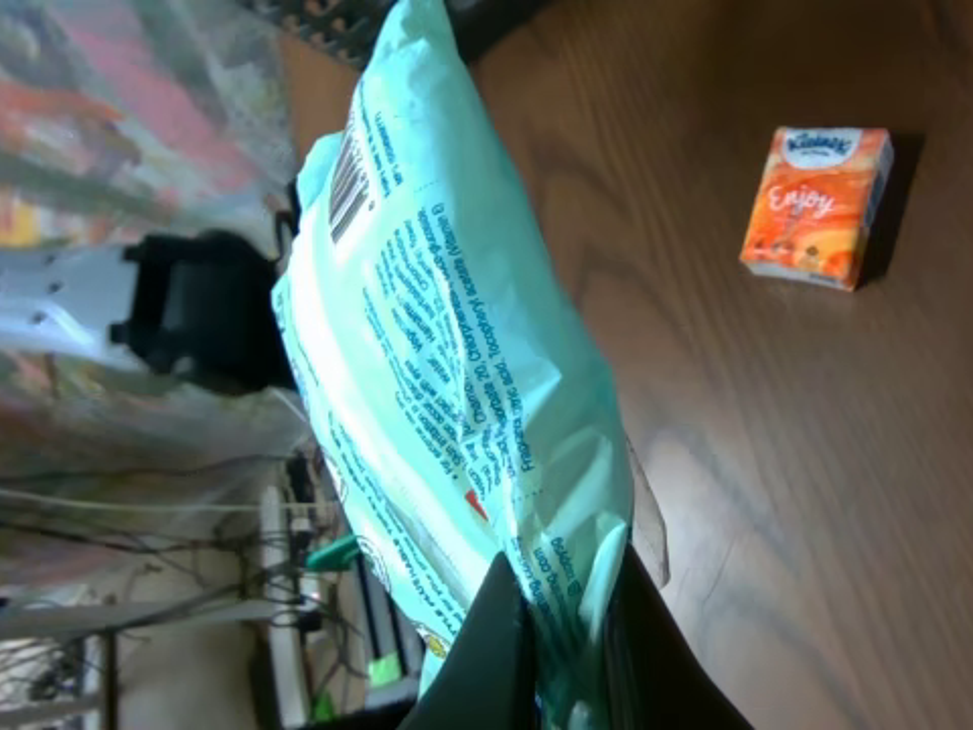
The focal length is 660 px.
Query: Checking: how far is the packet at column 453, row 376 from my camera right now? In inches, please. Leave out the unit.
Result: 3.5
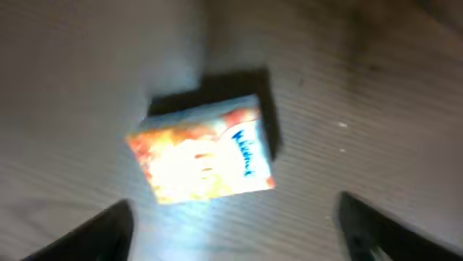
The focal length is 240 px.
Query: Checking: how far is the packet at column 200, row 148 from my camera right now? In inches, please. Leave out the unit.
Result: 5.0
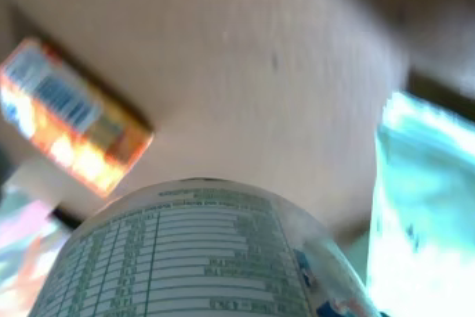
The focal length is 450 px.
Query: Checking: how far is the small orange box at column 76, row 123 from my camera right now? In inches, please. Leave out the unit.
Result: 8.0
